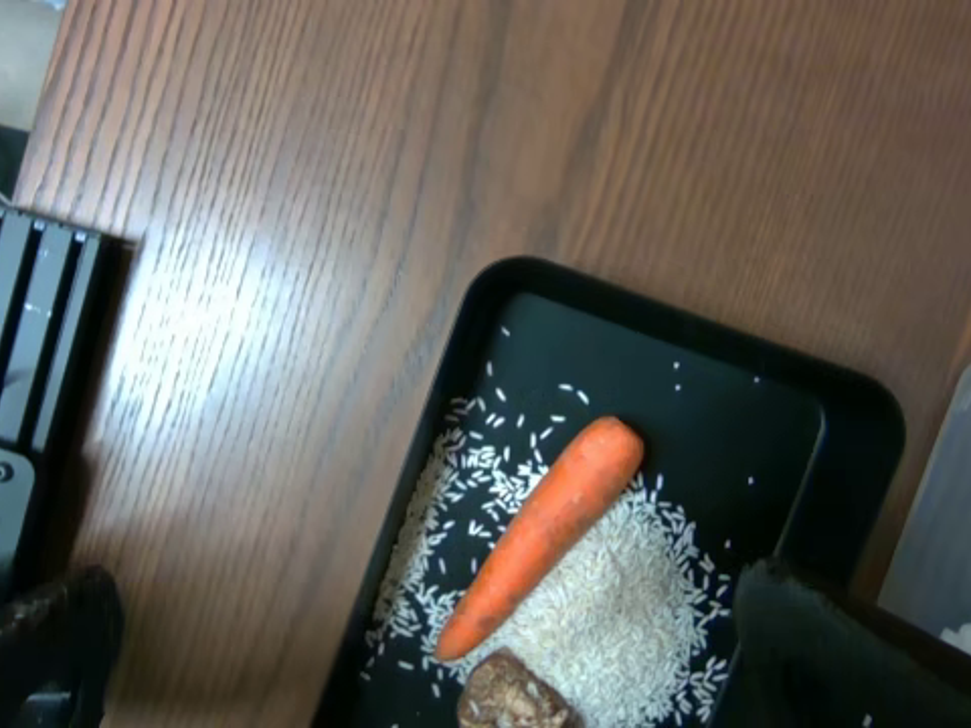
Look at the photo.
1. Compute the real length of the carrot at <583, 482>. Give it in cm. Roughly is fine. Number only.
14
